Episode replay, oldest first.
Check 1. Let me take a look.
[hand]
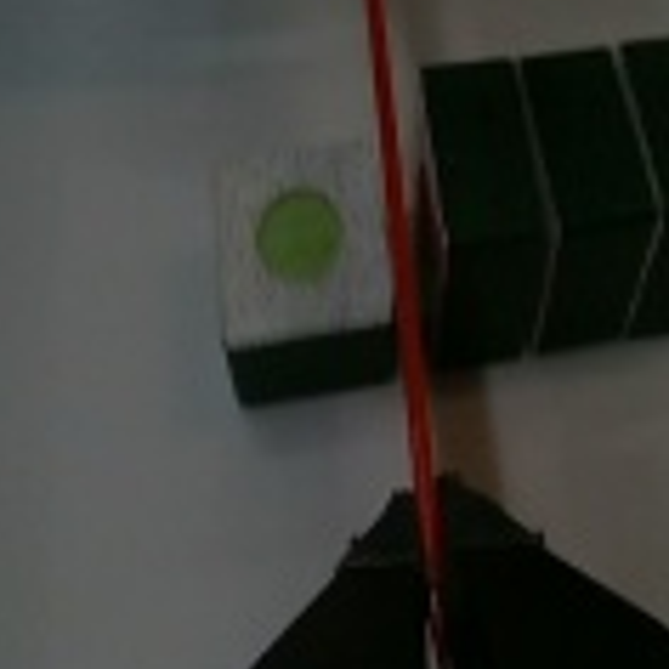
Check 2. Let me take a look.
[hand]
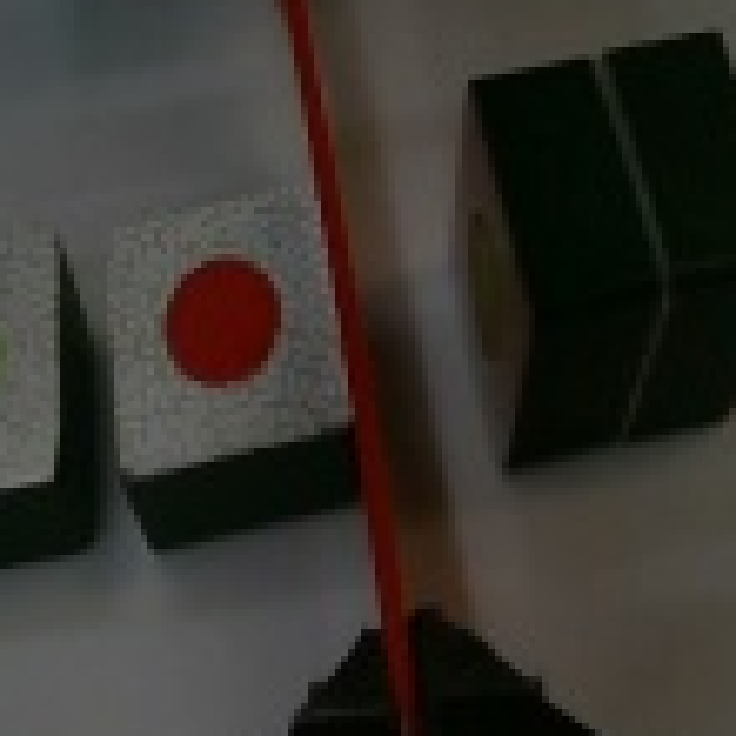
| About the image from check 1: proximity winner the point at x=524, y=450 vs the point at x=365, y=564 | The point at x=365, y=564 |
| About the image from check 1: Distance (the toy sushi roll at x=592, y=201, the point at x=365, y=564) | 89 millimetres |
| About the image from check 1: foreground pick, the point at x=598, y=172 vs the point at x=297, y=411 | The point at x=598, y=172 |
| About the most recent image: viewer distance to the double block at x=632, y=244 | 148 millimetres |
